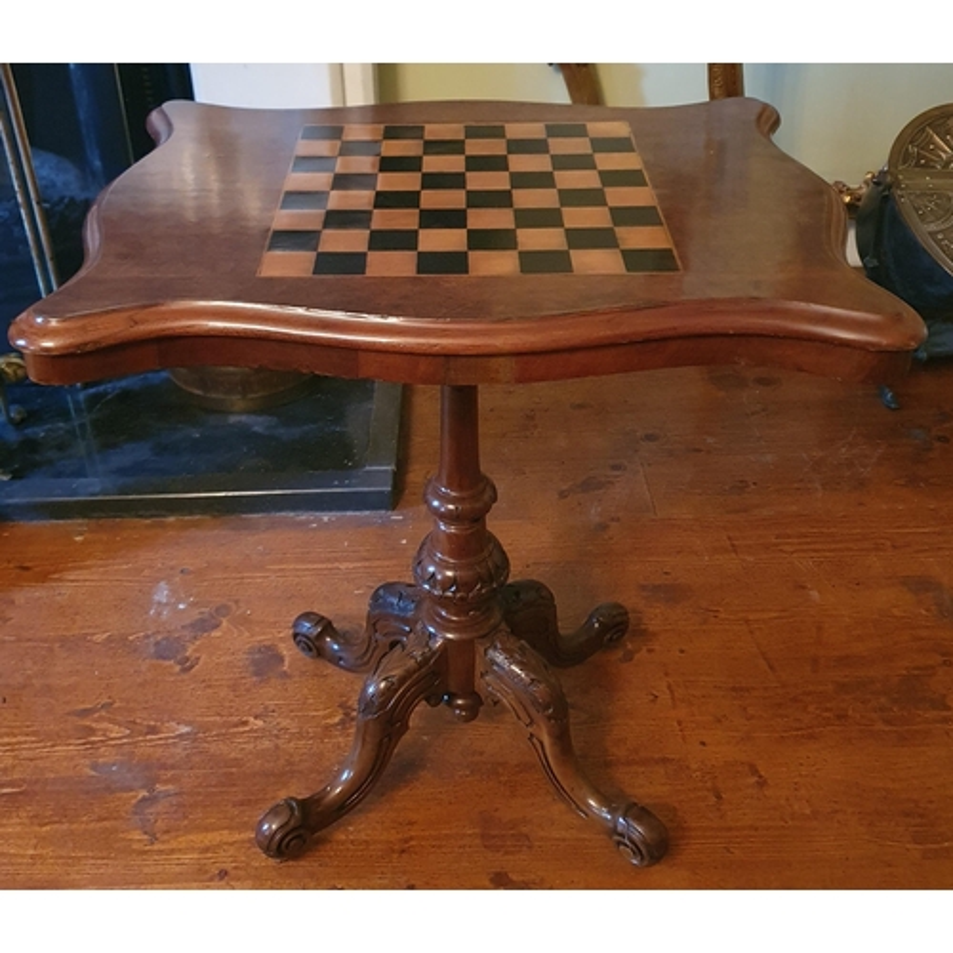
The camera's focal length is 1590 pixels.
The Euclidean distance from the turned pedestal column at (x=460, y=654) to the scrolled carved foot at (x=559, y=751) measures 16cm.
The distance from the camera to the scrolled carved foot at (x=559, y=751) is 174cm.
